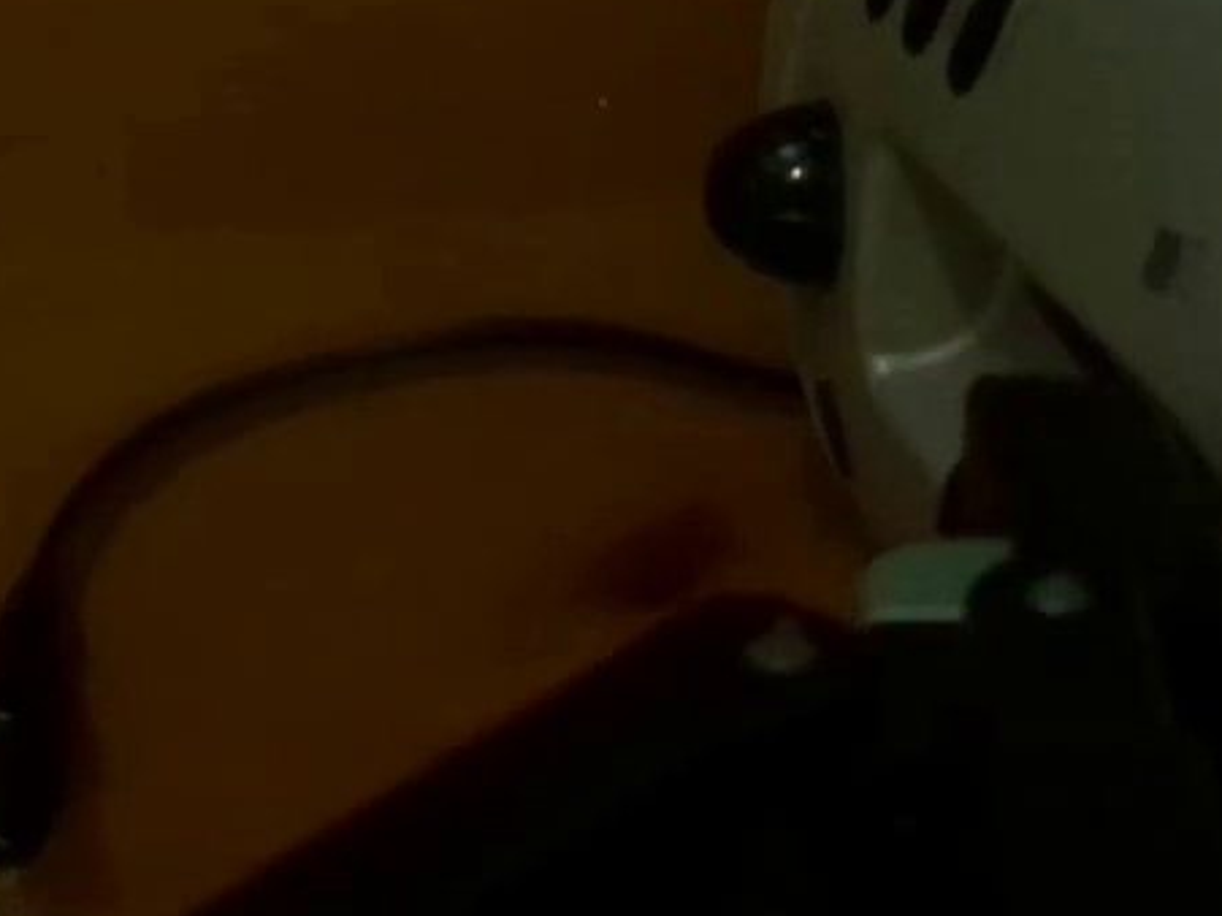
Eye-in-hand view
- Find the true width of the shiny black rounded knob.
- 18 mm.
